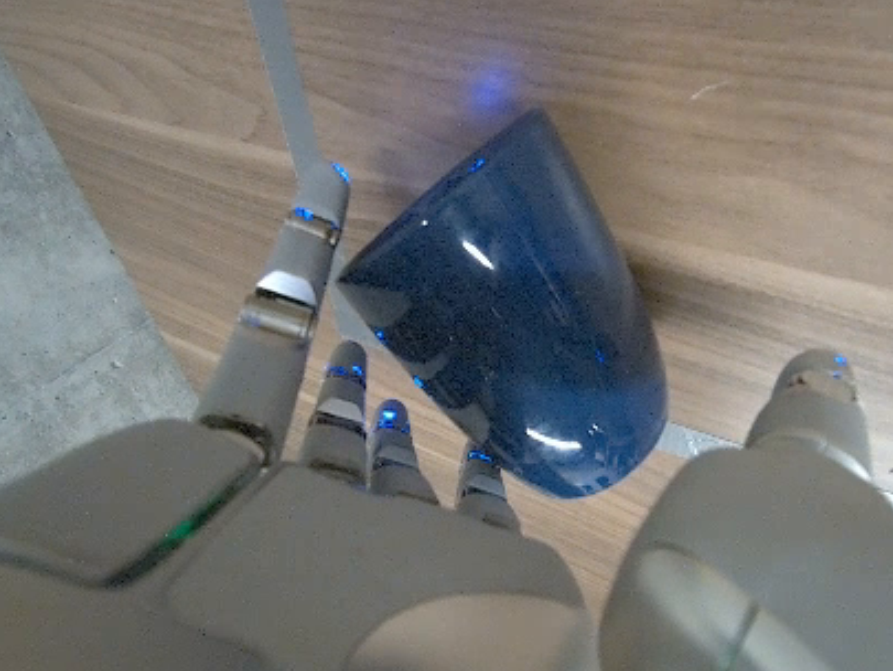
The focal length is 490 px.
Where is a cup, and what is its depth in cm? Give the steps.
Location: (523, 305)
Edge pixels: (442, 409), (618, 251)
Span in pixels = √((618 - 442)² + (409 - 251)²) = 237 px
Real span ≈ 7.3 cm
Depth = focal length × real span / span in pixels = 490 × 7.3 / 237 = 15.1 cm
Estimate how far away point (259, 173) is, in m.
0.249
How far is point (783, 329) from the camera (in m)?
0.179
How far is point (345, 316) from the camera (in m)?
0.289
